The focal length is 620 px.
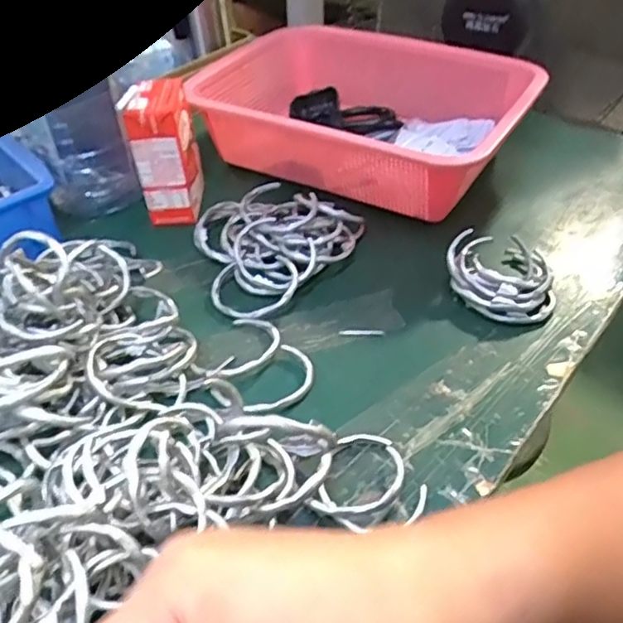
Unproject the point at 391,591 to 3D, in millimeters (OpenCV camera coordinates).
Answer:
(20, 69, 152)

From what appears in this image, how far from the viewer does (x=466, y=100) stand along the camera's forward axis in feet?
2.04

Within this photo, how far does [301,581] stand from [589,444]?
1.18m

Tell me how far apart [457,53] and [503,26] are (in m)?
0.08

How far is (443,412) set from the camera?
391 mm

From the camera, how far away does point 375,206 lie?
550 millimetres

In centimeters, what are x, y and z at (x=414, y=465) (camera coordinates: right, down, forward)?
(6.0, 9.0, 36.4)

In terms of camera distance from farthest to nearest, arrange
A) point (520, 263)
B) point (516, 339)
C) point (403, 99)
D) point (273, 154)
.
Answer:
1. point (403, 99)
2. point (273, 154)
3. point (520, 263)
4. point (516, 339)

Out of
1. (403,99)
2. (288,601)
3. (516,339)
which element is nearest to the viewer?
(288,601)

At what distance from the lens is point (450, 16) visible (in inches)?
26.59

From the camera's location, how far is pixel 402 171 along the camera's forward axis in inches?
19.82

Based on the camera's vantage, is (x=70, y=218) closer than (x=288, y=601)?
No

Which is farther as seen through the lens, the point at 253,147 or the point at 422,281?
the point at 253,147

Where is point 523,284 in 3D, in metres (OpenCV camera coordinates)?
(0.153, -0.019, 0.450)

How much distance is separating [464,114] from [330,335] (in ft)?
1.04

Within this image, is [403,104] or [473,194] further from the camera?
[403,104]

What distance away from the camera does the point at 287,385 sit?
40.9 centimetres

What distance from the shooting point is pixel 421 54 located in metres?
0.63

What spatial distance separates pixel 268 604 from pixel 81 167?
0.50 m

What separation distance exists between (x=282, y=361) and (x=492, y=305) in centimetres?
15.6

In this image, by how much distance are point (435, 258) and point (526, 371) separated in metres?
0.13

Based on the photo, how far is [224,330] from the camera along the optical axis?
452 mm

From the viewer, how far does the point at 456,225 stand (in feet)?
1.78
